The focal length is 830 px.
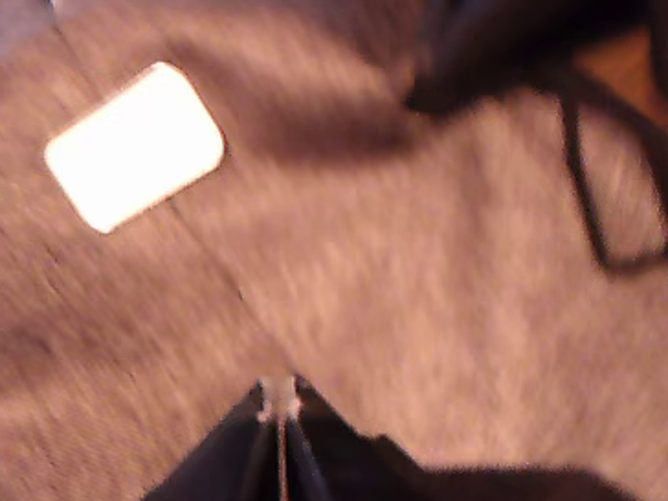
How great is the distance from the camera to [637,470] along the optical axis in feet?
0.815

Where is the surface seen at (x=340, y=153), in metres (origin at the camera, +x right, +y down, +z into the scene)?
(0.002, -0.030, 0.252)

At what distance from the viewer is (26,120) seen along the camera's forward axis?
0.253 meters

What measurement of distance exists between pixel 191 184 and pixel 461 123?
8.5 cm

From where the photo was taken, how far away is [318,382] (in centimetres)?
23.5

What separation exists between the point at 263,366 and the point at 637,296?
4.44 inches

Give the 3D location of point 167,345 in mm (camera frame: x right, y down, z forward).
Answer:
(-48, 28, 238)

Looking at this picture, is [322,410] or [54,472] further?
[54,472]

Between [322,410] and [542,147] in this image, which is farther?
[542,147]

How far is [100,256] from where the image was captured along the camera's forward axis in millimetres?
243

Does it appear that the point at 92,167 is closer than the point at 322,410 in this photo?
No

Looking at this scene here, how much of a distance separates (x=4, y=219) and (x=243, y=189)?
73mm

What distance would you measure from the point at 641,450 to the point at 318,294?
102mm

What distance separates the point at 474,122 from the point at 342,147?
0.042 meters

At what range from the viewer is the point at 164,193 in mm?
248

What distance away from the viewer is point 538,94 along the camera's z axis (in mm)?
264

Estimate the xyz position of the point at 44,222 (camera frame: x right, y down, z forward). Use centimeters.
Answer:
(-8.8, -0.8, 24.5)

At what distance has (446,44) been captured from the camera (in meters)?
0.231

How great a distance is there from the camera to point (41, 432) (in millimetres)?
230

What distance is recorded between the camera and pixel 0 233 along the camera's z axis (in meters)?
0.243

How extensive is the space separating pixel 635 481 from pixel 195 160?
15.7 cm
